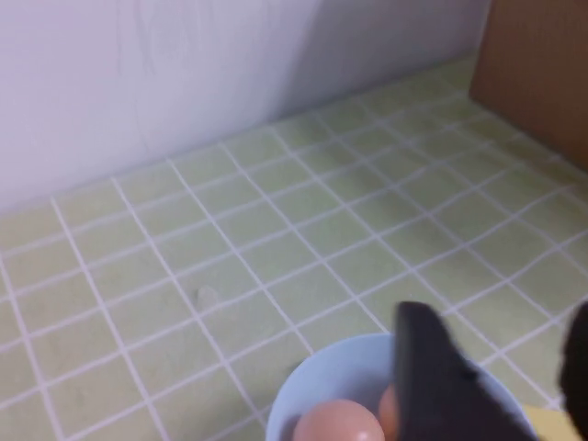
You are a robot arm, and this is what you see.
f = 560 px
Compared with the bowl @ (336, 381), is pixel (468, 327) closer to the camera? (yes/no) No.
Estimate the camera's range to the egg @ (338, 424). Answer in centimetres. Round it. Approximately 26 cm.
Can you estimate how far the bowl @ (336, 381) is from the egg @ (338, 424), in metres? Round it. Approximately 0.03 m.
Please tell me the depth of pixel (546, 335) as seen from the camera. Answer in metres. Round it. Approximately 0.36 m.
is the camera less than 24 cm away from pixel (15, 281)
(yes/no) No.
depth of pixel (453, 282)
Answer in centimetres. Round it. Approximately 39 cm.
